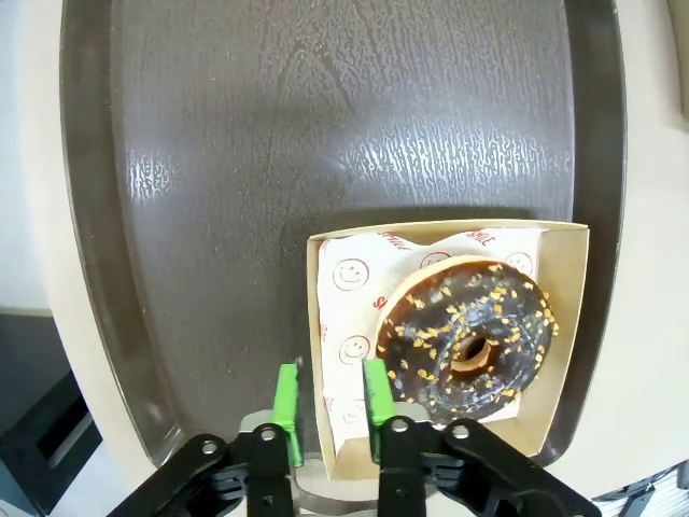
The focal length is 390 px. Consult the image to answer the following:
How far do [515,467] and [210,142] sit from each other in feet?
0.61

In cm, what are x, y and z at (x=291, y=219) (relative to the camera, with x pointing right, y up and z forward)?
(-2.7, 2.2, 19.3)

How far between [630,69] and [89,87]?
1.005 ft

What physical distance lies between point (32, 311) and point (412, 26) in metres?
1.62

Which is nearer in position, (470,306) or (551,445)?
(470,306)

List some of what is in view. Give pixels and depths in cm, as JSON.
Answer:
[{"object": "donut", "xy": [467, 338], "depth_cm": 17.2}]

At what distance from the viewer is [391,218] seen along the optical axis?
0.19 m

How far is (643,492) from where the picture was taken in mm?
470

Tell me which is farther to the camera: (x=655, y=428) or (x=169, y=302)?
(x=655, y=428)

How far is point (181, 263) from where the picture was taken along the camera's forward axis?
0.20 meters

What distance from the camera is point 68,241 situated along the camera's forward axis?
0.674 feet

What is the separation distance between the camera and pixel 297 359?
0.712 feet

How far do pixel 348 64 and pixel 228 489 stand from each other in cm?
17.8

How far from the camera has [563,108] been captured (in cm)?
17.1

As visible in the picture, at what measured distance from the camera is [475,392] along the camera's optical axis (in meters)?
0.18

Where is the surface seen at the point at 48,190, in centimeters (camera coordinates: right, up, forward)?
(-18.8, 4.7, 19.5)

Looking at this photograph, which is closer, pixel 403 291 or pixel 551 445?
pixel 403 291

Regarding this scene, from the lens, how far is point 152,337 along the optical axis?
21.8 cm
